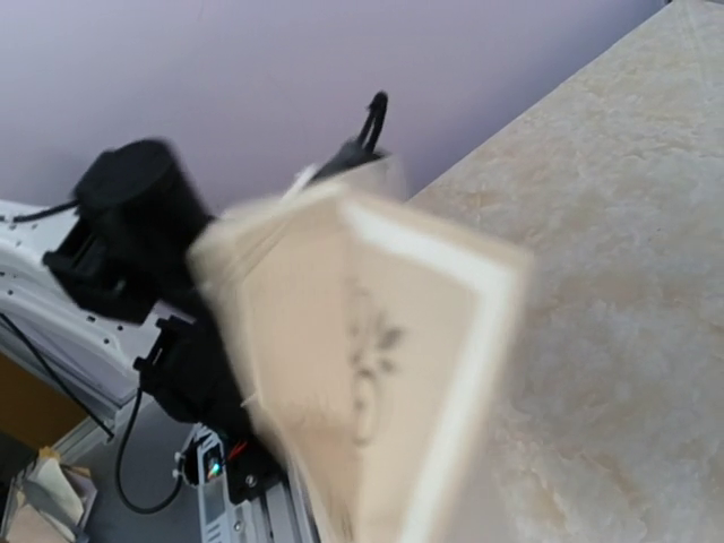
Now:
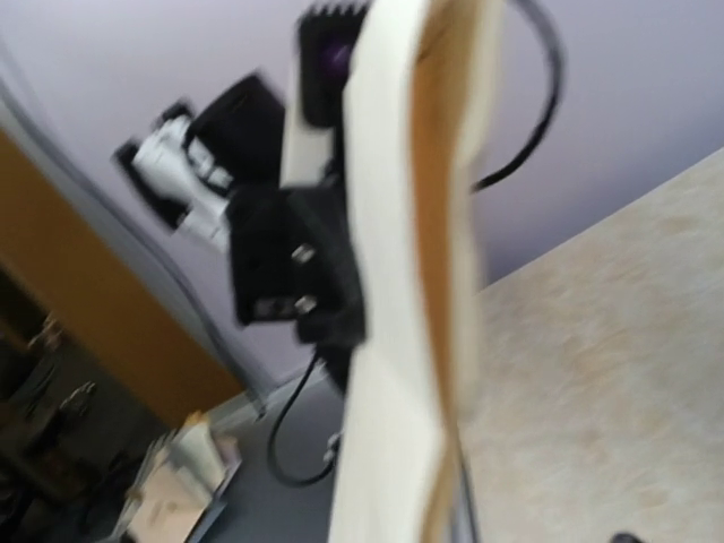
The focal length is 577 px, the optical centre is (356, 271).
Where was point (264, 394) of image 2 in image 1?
[110, 415]
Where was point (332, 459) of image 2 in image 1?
[179, 479]
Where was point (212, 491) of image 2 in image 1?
[75, 525]
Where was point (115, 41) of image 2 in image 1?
out of view
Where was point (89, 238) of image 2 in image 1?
out of view
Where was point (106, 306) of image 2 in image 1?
out of view
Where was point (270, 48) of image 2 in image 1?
[50, 73]
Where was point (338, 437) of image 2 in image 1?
[182, 453]
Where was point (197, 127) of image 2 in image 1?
moved
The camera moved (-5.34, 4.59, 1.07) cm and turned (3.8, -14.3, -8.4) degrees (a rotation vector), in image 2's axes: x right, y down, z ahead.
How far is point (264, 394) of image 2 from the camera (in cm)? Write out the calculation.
In image 1: (110, 415)
Lens distortion: too large to triangulate
Depth by eye ~ 86.3 cm
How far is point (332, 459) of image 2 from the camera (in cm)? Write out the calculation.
In image 1: (179, 479)
Lens distortion: too large to triangulate
Depth by eye ~ 63.6 cm
